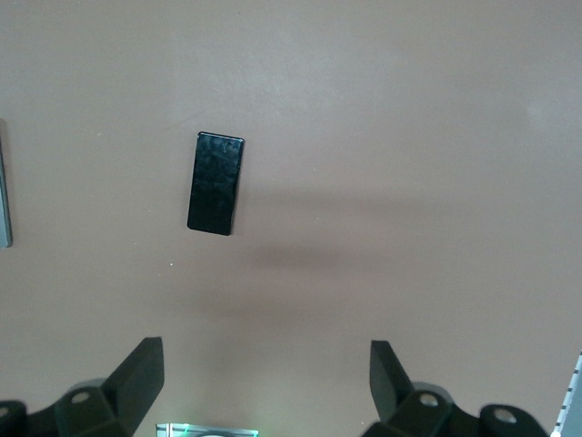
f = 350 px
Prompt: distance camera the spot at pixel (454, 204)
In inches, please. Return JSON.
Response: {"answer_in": 22.6}

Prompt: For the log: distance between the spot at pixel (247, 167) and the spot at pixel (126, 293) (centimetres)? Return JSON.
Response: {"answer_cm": 31.0}

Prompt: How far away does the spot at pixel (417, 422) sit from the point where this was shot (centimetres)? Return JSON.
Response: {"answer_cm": 9.5}

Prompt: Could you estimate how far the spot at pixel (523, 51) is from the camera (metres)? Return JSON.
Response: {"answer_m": 0.518}

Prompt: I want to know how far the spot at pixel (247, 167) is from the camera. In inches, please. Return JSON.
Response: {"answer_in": 22.1}

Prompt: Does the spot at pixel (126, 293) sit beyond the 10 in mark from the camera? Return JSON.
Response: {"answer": true}

